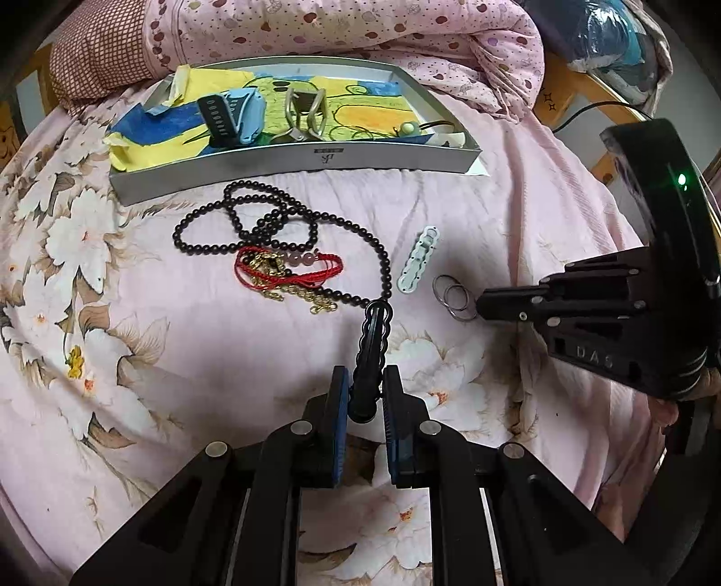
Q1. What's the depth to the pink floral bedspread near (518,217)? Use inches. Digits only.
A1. 9.7

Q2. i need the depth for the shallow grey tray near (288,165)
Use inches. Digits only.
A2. 7.7

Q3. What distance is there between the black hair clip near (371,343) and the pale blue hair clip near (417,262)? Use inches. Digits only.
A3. 3.6

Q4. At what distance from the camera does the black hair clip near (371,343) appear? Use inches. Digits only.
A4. 4.7

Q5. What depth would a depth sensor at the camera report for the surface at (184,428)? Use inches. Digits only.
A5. 4.2

